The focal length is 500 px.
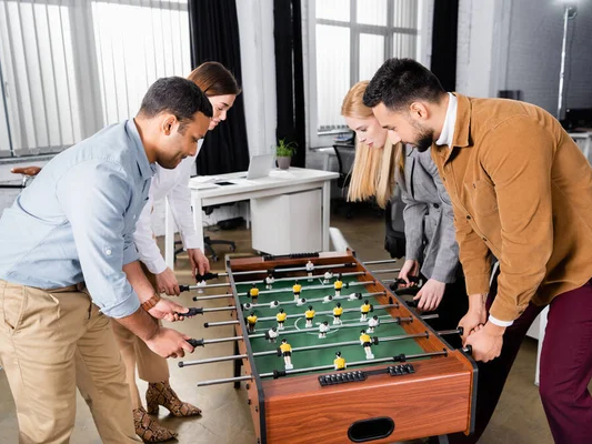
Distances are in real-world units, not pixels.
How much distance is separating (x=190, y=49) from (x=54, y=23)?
1288 mm

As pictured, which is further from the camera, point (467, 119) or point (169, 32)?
point (169, 32)

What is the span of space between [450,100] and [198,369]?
1.90m

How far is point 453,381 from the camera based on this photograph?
1.19 meters

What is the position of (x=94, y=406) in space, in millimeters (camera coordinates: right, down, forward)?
(-653, 601, 1605)

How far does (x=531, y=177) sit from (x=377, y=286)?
2.63 ft

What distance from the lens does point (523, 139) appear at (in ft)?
3.79

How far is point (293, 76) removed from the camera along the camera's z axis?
5.77 meters

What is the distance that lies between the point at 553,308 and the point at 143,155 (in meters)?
1.24

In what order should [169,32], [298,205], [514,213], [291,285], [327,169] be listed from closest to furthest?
[514,213], [291,285], [298,205], [169,32], [327,169]

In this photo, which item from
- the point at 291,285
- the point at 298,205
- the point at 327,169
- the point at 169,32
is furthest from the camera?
the point at 327,169

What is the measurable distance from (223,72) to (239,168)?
12.0 ft

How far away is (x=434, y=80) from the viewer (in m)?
1.30

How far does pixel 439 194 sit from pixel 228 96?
94cm

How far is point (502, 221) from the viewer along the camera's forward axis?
47.9 inches

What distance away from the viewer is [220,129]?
5.39 meters

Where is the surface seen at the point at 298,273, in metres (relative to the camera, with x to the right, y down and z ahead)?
(0.01, 0.21, 2.06)

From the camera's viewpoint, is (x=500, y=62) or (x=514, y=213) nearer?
(x=514, y=213)

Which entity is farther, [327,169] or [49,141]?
[327,169]

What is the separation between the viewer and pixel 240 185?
12.8ft

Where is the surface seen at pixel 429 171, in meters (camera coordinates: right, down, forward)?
(0.54, -0.20, 2.01)

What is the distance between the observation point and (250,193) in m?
3.98

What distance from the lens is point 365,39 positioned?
6685 millimetres
